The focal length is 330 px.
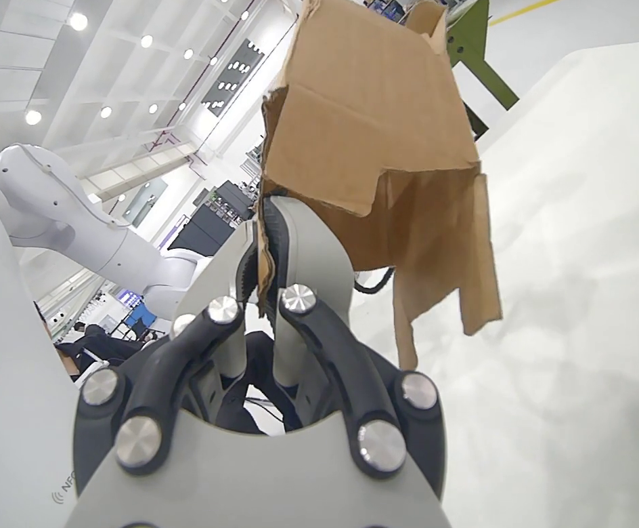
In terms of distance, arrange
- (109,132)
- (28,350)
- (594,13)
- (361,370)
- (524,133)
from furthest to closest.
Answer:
(109,132)
(594,13)
(524,133)
(28,350)
(361,370)

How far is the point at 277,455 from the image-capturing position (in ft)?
0.20

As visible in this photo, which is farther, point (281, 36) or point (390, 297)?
point (281, 36)

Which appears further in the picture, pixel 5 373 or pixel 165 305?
pixel 165 305

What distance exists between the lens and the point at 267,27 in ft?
17.87

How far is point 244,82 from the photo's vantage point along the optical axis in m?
5.38

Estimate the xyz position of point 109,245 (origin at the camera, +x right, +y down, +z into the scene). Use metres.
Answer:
(-0.331, -0.026, 0.465)

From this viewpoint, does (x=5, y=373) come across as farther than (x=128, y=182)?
No

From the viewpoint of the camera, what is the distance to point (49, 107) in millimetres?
3397

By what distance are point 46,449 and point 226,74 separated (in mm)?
6435

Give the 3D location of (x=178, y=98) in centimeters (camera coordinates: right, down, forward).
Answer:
(-262.3, -303.3, 533.0)

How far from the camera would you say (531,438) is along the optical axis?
26.9 cm

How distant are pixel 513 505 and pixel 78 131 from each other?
561.4 cm

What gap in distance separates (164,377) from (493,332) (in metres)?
0.35

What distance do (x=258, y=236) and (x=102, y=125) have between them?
5.82 metres

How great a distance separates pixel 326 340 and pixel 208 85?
21.542ft

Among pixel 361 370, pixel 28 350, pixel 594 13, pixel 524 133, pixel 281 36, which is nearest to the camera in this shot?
pixel 361 370

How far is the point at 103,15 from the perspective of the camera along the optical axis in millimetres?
3062

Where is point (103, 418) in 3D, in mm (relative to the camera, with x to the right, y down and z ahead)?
(-42, 31, 61)

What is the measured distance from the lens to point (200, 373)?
7.6 cm

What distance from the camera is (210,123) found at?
212.71 inches

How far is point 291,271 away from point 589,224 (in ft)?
1.17

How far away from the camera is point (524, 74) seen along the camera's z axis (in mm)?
2035
